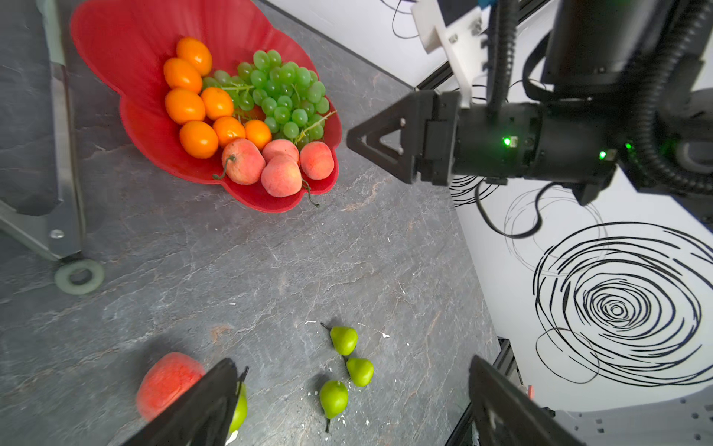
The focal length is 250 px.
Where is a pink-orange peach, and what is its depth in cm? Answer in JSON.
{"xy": [243, 171], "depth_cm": 25.1}
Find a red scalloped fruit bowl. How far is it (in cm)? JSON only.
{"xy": [127, 34], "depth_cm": 21.6}
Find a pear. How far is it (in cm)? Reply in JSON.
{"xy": [360, 367], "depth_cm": 30.2}
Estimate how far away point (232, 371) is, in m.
0.091
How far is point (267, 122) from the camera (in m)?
0.302
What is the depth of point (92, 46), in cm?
18.6
